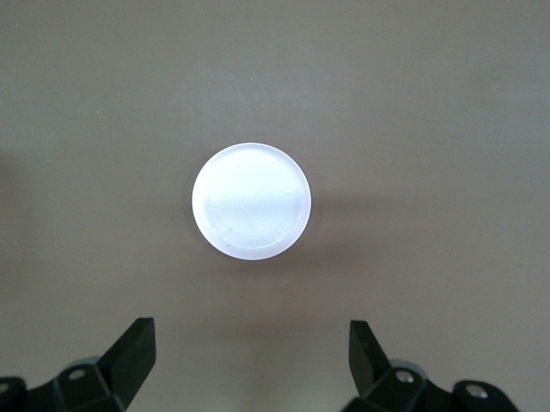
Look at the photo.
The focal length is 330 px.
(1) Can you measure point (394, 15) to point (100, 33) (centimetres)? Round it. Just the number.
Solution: 44
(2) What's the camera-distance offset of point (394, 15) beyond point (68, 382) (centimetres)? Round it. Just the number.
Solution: 39
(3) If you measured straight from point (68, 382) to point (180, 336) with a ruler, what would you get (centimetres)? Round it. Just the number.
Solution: 51
